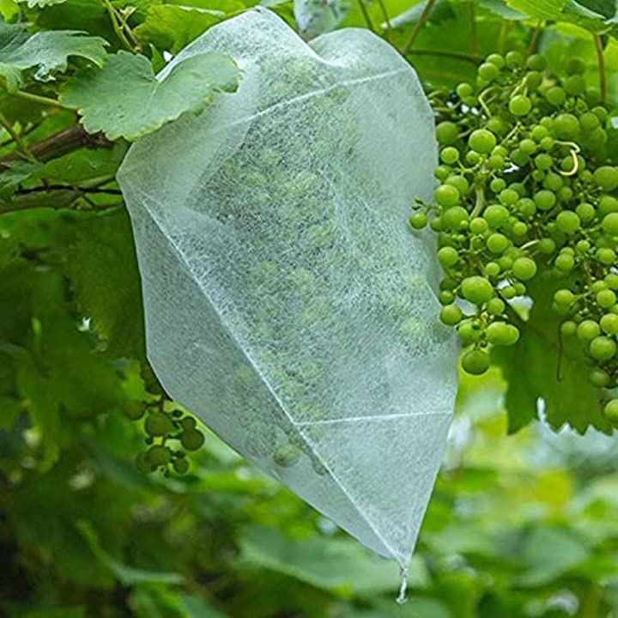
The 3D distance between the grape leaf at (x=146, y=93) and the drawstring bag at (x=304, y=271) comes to 12.0 centimetres.
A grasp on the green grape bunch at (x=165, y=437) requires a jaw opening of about 4.9 centimetres.
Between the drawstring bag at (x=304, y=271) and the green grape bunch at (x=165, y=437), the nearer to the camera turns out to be the drawstring bag.
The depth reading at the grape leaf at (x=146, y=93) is 90.8 centimetres.
